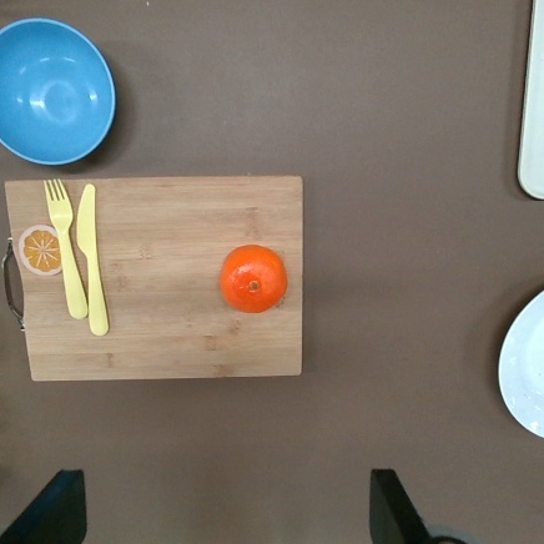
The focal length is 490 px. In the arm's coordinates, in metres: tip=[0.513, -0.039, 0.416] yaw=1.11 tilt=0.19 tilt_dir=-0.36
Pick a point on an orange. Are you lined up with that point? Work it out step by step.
Orange: at (253, 272)
Spot straight below the gripper: (242, 266)
Offset right in the image ≈ 0.012 m
Offset up in the image ≈ -0.006 m
Image right, in the arm's axes = (cos(yaw), sin(yaw)) = (cos(1.11), sin(1.11)) = (0.445, 0.896)
Image up, in the arm's axes = (-sin(yaw), cos(yaw)) = (-0.896, 0.445)
Move = offset right * image right + offset up * image up = 0.012 * (0.445, 0.896) + (-0.006) * (-0.896, 0.445) = (0.011, 0.008) m
New position = tip + move = (0.513, -0.039) + (0.011, 0.008) = (0.524, -0.031) m
Length of the move = sqrt(0.011^2 + 0.008^2) = 0.014 m
Lined up (within 0.02 m)? 0.014 < 0.02, so yes
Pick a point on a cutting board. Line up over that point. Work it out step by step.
Cutting board: at (169, 230)
Spot straight below the gripper: (242, 266)
Offset right in the image ≈ -0.083 m
Offset up in the image ≈ 0.032 m
Image right, in the arm's axes = (cos(yaw), sin(yaw)) = (cos(1.11), sin(1.11)) = (0.445, 0.896)
Image up, in the arm's axes = (-sin(yaw), cos(yaw)) = (-0.896, 0.445)
Move = offset right * image right + offset up * image up = -0.083 * (0.445, 0.896) + 0.032 * (-0.896, 0.445) = (-0.066, -0.060) m
New position = tip + move = (0.513, -0.039) + (-0.066, -0.060) = (0.447, -0.099) m
Length of the move = sqrt((-0.066)^2 + (-0.060)^2) = 0.089 m
Lined up before the move (within 0.02 m)? 0.089 >= 0.02, so no
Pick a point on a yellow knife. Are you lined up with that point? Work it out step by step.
Yellow knife: at (85, 226)
Spot straight below the gripper: (242, 266)
Offset right in the image ≈ -0.175 m
Offset up in the image ≈ 0.039 m
Image right, in the arm's axes = (cos(yaw), sin(yaw)) = (cos(1.11), sin(1.11)) = (0.445, 0.896)
Image up, in the arm's axes = (-sin(yaw), cos(yaw)) = (-0.896, 0.445)
Move = offset right * image right + offset up * image up = -0.175 * (0.445, 0.896) + 0.039 * (-0.896, 0.445) = (-0.113, -0.139) m
New position = tip + move = (0.513, -0.039) + (-0.113, -0.139) = (0.400, -0.178) m
Length of the move = sqrt((-0.113)^2 + (-0.139)^2) = 0.179 m
Lined up (within 0.02 m)? 0.179 >= 0.02, so no
